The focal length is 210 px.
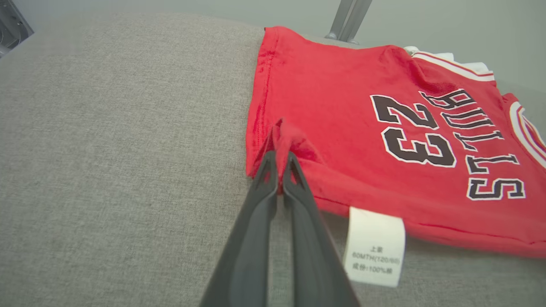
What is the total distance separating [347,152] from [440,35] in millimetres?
652

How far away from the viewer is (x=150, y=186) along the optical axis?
6.29 inches

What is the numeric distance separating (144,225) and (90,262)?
1.51 inches

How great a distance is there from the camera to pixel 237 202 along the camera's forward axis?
163mm

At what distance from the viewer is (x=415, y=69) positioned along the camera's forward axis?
28.8 centimetres

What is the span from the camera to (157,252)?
0.139 metres

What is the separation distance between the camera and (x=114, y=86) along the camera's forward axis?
0.683ft

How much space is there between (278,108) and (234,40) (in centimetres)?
14.1

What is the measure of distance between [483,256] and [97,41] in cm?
46.5

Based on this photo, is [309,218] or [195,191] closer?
[309,218]

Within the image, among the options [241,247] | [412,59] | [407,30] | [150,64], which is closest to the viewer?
[241,247]

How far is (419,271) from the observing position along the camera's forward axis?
158mm

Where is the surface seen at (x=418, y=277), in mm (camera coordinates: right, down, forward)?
(112, 102, 155)

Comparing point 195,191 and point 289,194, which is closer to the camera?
point 289,194

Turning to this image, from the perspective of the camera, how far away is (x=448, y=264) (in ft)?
0.536

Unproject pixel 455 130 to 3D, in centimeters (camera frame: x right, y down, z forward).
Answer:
(21.7, -1.9, 24.2)

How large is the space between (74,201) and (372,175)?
0.796 ft

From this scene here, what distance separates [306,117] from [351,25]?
0.526m

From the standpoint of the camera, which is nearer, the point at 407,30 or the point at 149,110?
the point at 149,110

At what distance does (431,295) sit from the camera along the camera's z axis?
0.495 feet

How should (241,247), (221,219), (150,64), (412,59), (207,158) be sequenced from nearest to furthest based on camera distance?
1. (241,247)
2. (221,219)
3. (207,158)
4. (150,64)
5. (412,59)

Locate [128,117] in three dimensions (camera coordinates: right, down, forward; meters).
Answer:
(-0.134, -0.027, 0.190)

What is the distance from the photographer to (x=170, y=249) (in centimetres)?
14.1
